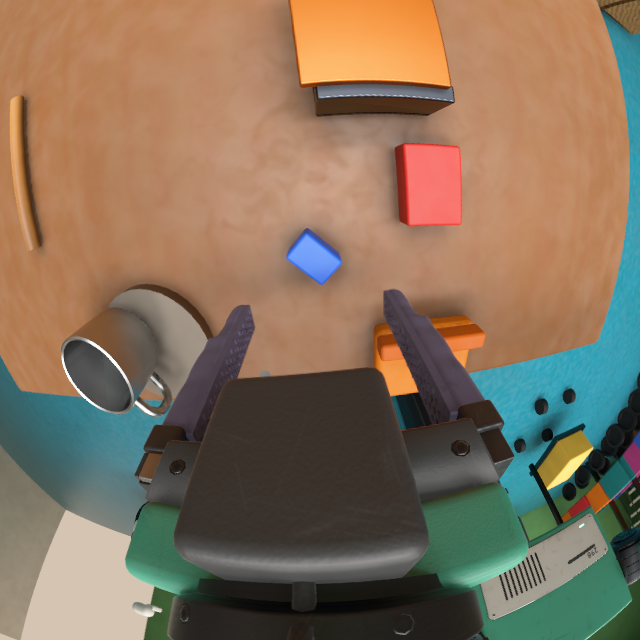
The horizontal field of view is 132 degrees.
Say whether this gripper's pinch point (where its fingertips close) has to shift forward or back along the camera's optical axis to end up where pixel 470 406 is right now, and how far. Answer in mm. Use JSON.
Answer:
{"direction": "back", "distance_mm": 95}

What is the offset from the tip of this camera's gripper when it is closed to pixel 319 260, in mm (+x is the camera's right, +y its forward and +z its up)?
(1, 52, 42)

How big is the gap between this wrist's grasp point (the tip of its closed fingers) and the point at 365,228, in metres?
0.111

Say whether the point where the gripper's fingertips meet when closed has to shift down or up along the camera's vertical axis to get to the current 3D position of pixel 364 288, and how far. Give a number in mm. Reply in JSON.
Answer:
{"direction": "up", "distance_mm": 24}

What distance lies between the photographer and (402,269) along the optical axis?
0.841 feet

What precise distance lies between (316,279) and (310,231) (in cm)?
4.2

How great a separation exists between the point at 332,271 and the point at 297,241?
0.038 meters

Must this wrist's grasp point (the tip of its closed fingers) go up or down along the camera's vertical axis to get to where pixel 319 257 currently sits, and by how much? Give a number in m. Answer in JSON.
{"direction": "up", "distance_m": 0.044}

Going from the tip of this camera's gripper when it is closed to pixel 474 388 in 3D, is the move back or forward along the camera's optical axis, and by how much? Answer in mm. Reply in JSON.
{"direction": "back", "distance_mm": 87}

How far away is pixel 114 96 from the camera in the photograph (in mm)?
157

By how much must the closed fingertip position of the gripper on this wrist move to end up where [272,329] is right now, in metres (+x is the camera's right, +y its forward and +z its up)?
(-0.048, 0.116, -0.016)

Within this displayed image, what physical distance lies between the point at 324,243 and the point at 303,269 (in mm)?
29

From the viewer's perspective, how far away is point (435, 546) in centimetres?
3.4

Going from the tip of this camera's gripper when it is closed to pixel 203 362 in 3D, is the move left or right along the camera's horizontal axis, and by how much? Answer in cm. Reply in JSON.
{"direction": "left", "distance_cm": 4.9}

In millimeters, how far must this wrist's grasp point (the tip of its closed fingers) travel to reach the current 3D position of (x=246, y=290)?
120

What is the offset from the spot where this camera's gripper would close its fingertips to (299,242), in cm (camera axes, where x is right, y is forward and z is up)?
(-1.5, 4.5, 5.5)

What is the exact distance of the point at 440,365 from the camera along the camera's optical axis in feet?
0.310

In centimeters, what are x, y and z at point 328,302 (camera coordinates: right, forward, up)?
(0.8, 27.1, 1.7)

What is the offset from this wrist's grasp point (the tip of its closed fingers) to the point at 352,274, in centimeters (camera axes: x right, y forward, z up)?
(3.2, 9.0, 3.6)

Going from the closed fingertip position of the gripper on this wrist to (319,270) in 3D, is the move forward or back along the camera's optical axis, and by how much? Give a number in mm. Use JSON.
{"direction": "forward", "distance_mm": 56}
